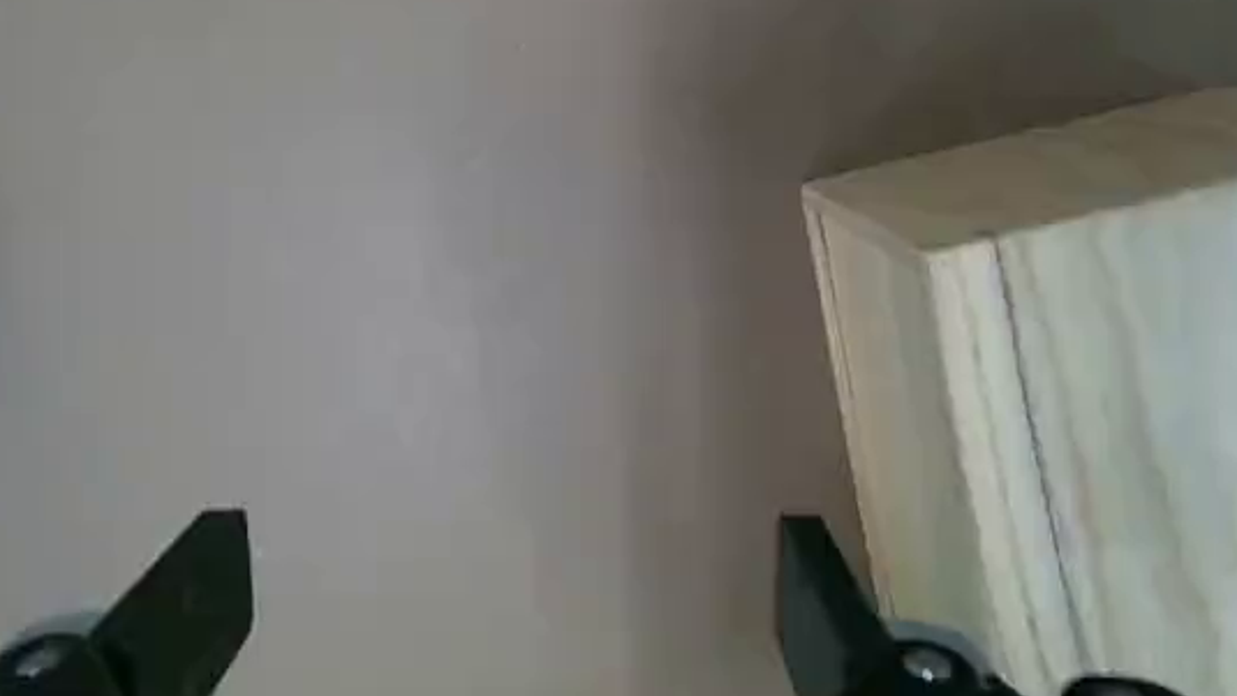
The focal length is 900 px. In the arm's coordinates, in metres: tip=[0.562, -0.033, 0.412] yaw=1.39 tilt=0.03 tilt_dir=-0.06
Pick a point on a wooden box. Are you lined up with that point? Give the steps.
Wooden box: at (1073, 366)
Going straight down, the gripper lands at: (561, 216)
Gap right in the image: about 0.210 m
Gap up in the image: about -0.034 m
Image right, in the arm's axes = (cos(yaw), sin(yaw)) = (cos(1.39), sin(1.39)) = (0.180, 0.984)
Image up, in the arm's axes = (-sin(yaw), cos(yaw)) = (-0.984, 0.180)
Move = gap right * image right + gap up * image up = 0.210 * (0.180, 0.984) + (-0.034) * (-0.984, 0.180) = (0.071, 0.201) m
Target = tip + move = (0.562, -0.033) + (0.071, 0.201) = (0.633, 0.168) m
Length of the move = sqrt(0.071^2 + 0.201^2) = 0.213 m
Lined up (within 0.02 m)? 0.213 >= 0.02, so no
